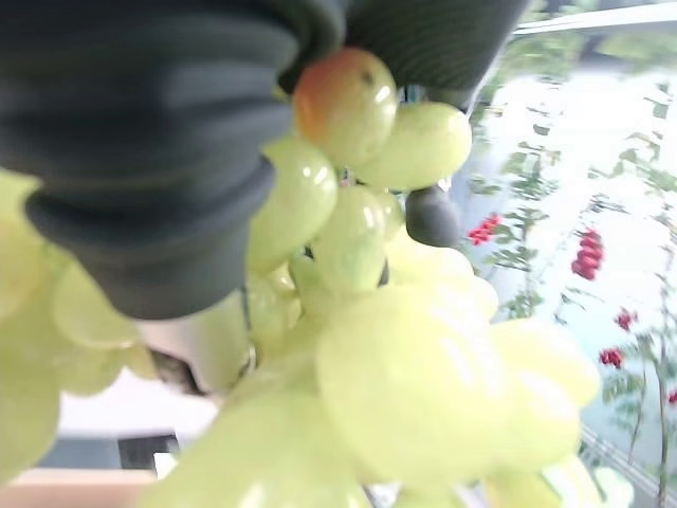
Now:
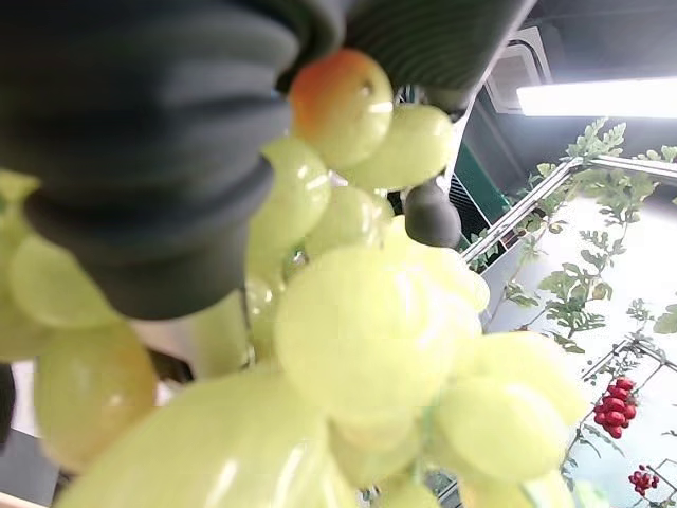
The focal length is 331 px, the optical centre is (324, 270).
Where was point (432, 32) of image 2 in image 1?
on the gripper
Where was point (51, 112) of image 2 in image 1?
on the gripper
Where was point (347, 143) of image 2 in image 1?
moved
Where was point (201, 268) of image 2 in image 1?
on the gripper
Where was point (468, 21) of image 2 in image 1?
on the gripper
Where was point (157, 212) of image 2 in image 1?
on the gripper
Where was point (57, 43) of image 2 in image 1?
on the gripper
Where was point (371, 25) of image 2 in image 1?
on the gripper
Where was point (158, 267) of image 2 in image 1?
on the gripper
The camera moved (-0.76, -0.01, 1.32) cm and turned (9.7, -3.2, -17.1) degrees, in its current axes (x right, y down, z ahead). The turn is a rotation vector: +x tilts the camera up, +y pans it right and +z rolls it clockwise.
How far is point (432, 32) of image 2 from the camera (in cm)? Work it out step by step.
Same point in image 1: it moves with the camera, so can't triangulate
Estimated depth ≈ 7.0 cm
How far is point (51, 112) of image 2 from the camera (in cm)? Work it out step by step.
Same point in image 1: it moves with the camera, so can't triangulate
Estimated depth ≈ 4.0 cm
